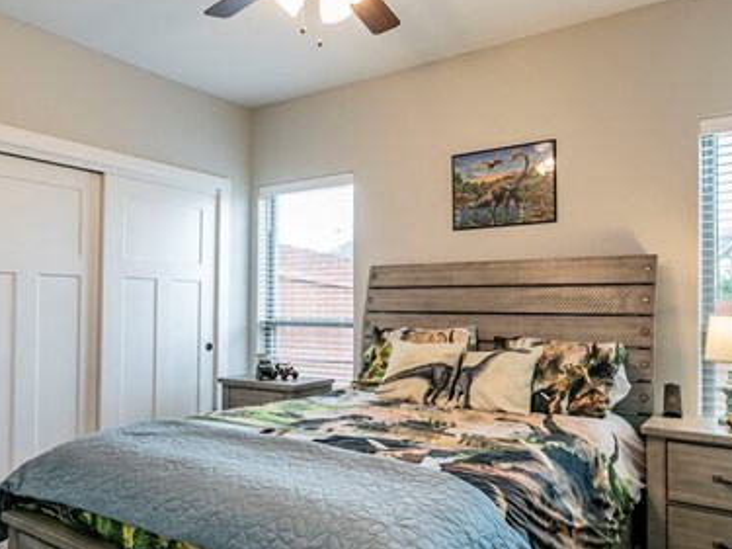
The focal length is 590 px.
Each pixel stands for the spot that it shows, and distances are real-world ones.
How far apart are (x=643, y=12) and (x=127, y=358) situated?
11.8 feet

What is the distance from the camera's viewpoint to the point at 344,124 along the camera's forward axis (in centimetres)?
422

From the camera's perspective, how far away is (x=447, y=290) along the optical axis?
11.8 feet

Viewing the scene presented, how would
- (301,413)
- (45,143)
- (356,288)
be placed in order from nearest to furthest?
(301,413) → (45,143) → (356,288)

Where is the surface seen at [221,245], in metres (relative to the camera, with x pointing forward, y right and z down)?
(4.43, -1.10, -0.22)

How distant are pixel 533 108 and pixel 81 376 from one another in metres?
3.16

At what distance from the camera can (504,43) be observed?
3577 millimetres

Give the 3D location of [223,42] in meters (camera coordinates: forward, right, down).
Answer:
(3.51, -0.85, -1.37)

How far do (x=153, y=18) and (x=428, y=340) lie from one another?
232cm

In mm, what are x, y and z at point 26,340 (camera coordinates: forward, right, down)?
(3299, -1959, 383)

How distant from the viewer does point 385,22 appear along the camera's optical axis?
101 inches

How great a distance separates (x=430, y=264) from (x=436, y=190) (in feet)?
1.58

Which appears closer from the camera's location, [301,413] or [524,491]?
[524,491]

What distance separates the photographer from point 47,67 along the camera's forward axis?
3.38 meters

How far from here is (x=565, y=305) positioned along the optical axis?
3209 mm

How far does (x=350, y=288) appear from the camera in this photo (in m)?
4.18

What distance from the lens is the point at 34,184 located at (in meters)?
3.37

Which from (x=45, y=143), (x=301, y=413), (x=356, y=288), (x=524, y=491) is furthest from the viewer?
(x=356, y=288)

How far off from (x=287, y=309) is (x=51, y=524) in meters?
2.76

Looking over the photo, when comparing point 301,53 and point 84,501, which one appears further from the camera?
point 301,53

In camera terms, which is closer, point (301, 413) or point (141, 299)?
point (301, 413)

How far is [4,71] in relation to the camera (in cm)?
318

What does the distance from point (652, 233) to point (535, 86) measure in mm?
1059
